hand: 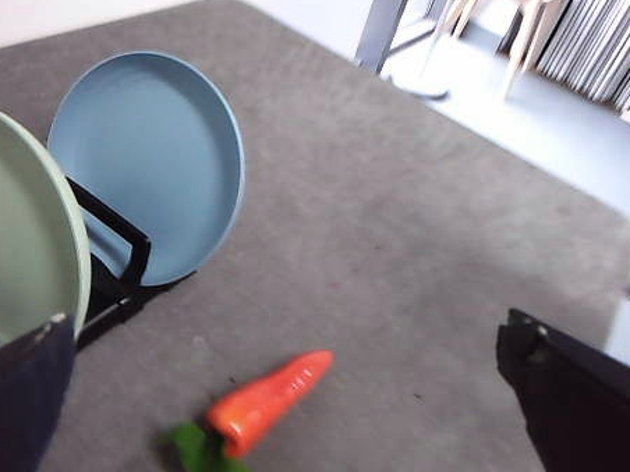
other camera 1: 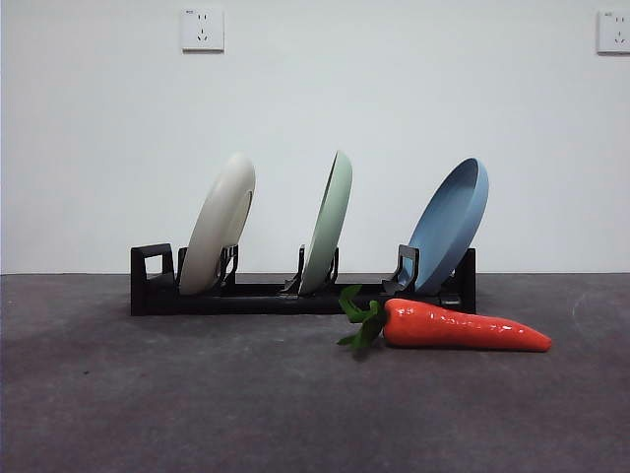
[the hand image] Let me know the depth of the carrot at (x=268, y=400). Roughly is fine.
The depth is 493 mm.
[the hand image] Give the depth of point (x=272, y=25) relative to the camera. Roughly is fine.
Close to 1088 mm.
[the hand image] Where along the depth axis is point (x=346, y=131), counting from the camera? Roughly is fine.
Roughly 882 mm from the viewpoint.
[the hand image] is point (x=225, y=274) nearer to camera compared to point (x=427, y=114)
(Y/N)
Y
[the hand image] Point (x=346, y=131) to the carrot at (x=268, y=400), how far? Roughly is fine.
Straight line: 482 mm.
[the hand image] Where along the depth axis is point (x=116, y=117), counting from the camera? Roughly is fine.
567 mm or so.
